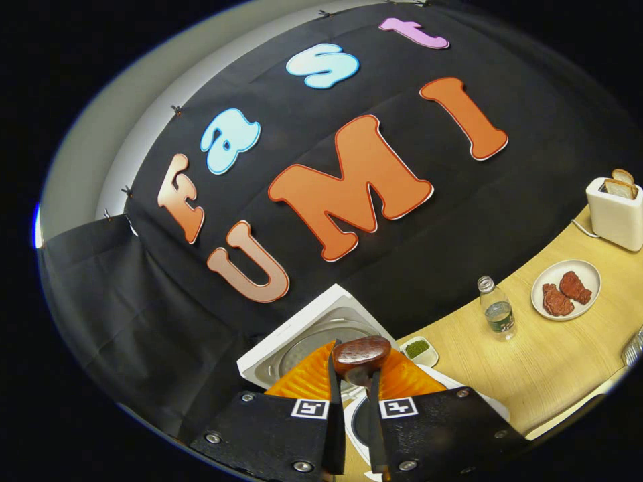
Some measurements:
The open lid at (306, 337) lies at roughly 26.5cm from the camera.
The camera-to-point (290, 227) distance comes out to 61.8cm.
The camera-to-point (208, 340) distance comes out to 71.8cm.
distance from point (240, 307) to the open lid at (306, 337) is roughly 69.1cm
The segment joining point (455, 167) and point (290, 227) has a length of 50.3cm.
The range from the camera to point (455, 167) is 45.6cm.
